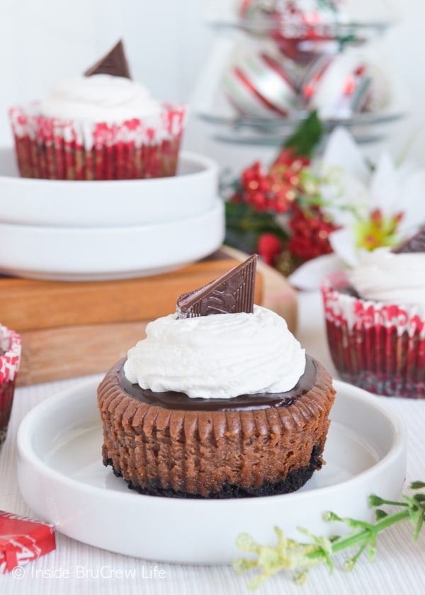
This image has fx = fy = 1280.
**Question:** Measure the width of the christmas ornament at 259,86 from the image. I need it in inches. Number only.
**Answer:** 1.7

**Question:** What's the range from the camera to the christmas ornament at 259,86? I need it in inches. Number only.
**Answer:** 27.0

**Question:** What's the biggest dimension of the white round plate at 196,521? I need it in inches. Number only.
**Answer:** 4.3

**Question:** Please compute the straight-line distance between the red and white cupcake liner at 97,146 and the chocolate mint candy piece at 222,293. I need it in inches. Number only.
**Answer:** 5.2

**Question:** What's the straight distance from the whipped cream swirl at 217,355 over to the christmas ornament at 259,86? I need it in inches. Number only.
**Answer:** 13.4

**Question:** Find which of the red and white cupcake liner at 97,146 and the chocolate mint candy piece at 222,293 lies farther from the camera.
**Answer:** red and white cupcake liner

